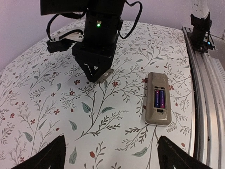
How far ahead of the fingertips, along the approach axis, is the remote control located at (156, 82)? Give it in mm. approximately 157 mm
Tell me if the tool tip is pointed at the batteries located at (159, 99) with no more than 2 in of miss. no
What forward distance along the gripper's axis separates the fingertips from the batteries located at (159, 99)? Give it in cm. approximately 12.0 cm
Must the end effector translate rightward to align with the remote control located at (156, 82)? yes
